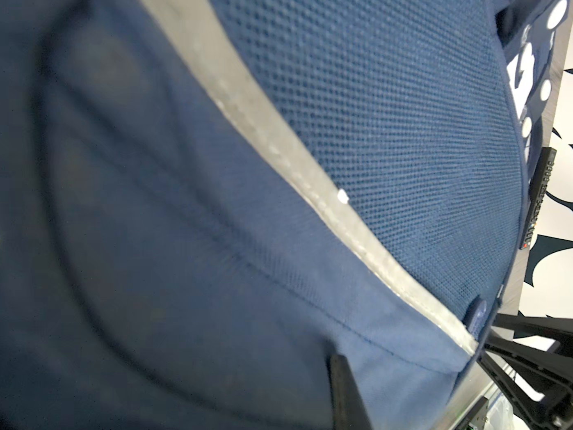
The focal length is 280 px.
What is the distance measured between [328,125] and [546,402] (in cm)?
24.1

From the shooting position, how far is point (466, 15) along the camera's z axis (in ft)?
0.29

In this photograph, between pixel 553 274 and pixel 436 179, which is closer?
pixel 436 179

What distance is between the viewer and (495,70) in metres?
0.11

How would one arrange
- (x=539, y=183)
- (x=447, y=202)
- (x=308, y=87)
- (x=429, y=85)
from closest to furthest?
1. (x=308, y=87)
2. (x=429, y=85)
3. (x=447, y=202)
4. (x=539, y=183)

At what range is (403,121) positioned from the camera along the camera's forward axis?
0.08 m

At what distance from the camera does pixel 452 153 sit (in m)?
0.10

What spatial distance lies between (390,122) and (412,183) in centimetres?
2.4

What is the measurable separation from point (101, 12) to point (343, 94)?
49 mm

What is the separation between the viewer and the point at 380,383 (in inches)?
4.64

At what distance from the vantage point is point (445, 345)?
0.444ft

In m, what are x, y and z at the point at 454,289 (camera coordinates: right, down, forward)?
(0.086, 0.035, 0.131)

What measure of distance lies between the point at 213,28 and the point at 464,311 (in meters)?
0.17

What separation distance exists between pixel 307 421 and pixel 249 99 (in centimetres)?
10.0

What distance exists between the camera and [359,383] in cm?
11.0

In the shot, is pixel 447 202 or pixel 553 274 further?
pixel 553 274

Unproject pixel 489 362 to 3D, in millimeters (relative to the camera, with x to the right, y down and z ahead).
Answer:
(156, 106, 194)

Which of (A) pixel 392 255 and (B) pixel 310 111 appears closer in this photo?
(B) pixel 310 111

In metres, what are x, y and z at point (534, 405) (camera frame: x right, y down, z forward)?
(0.174, 0.126, 0.173)

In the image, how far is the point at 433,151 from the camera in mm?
96

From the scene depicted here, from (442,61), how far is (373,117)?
1.47 inches

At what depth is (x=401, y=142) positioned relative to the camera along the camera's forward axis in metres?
0.09

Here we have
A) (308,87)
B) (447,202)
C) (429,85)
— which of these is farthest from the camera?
(447,202)
